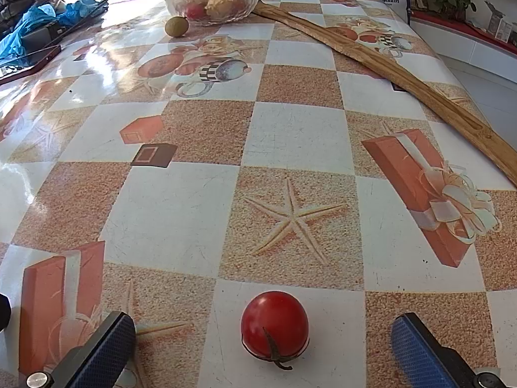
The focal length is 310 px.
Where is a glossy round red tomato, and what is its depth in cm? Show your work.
Location: (274, 324)
Edges: (243, 313), (308, 342)
Size in the image = √((308 - 243)² + (342 - 313)²) = 71 px
Real size ≈ 2.4 cm
Distance from the camera = focal length × real size / size in the image = 310 × 2.4 / 71 = 10.5 cm
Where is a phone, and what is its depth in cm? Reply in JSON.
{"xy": [18, 68], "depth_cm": 29.8}
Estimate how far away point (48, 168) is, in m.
0.17
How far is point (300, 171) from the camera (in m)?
0.16
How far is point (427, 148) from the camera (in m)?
0.17
